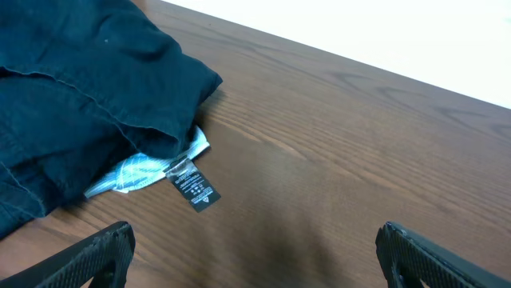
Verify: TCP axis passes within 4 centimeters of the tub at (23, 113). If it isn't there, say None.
None
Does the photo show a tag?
yes
